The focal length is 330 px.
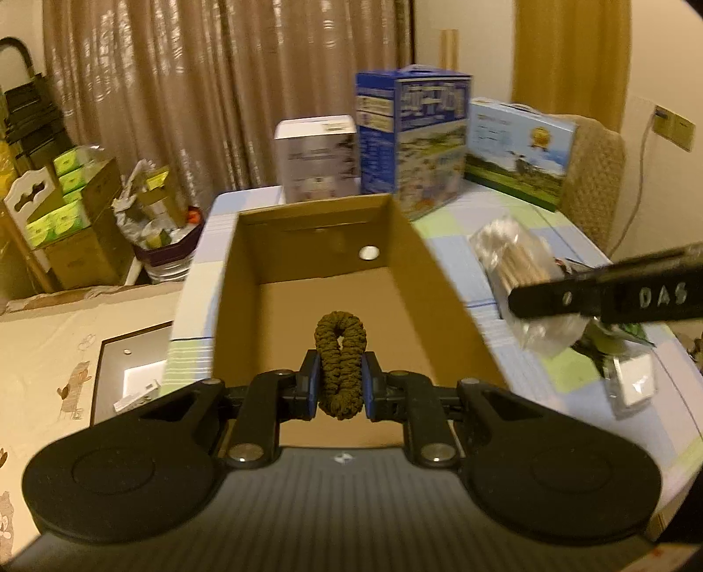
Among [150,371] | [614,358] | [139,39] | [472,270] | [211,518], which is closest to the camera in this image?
[211,518]

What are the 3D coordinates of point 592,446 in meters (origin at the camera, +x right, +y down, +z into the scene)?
(0.055, 0.037, 0.049)

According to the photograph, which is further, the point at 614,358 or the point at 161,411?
the point at 614,358

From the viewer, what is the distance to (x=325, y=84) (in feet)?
4.43

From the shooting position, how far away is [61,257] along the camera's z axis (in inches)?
32.81

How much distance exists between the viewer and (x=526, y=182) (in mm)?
652

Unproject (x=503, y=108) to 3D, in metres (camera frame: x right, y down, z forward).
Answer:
(0.366, -0.387, 0.610)

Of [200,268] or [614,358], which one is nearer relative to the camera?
[614,358]

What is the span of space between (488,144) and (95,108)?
1798 mm

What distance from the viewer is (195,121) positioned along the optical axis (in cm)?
135.7

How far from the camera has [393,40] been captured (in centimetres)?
117.4

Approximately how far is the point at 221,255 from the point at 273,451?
55.0 centimetres

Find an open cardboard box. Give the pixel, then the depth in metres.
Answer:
[443,281], 0.307 metres

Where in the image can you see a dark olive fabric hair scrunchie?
[340,347]

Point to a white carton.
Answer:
[313, 158]

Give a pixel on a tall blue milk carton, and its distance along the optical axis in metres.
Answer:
[412,137], 0.503 metres

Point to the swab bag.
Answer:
(513, 254)

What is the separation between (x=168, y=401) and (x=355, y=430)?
27.5 centimetres

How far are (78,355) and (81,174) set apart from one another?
744mm

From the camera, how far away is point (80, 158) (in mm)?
945

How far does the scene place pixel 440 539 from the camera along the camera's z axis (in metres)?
0.04

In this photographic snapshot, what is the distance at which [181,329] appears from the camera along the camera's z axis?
433 mm

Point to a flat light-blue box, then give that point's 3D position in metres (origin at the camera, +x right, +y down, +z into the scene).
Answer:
(519,149), at (0.398, -0.290, 0.624)
